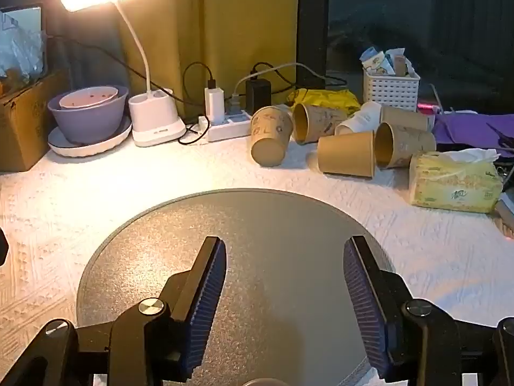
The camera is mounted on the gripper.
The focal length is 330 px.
Operator: gripper aperture needed for the paper cup seen at (349, 153)?
Robot: 5.6cm
Operator: What's the overall length of the paper cup seen at (349, 153)?
Robot: 8.1cm
Operator: distance from camera to the lilac bowl?
Robot: 50.7cm
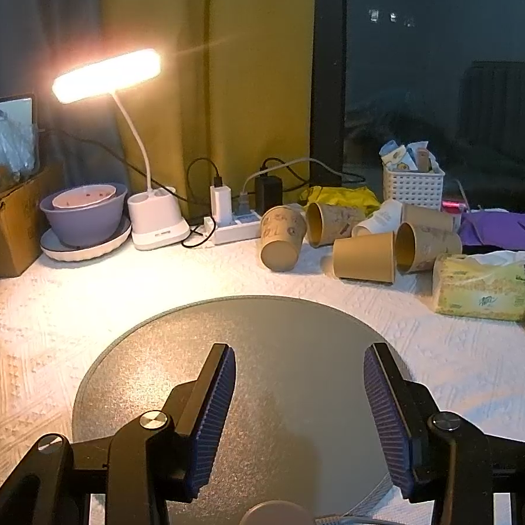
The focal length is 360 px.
Operator: distance from camera to the lilac bowl?
Robot: 50.4cm
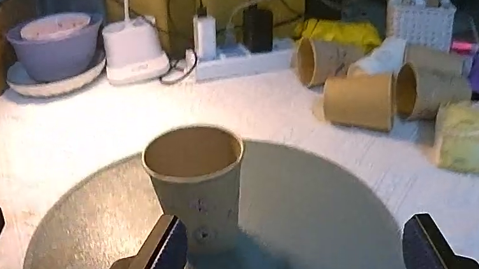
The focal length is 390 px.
Operator: distance from camera to the lilac bowl seen at (50, 60)?
Robot: 49.6cm
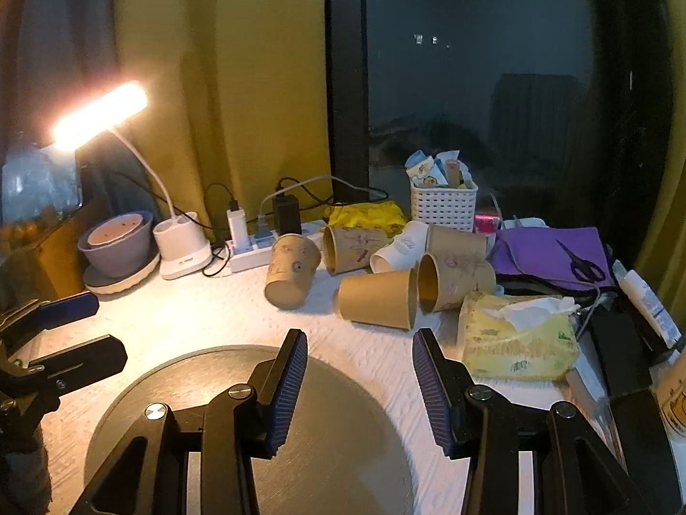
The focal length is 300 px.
Operator: distance from camera to the white power strip?
Robot: 45.4cm
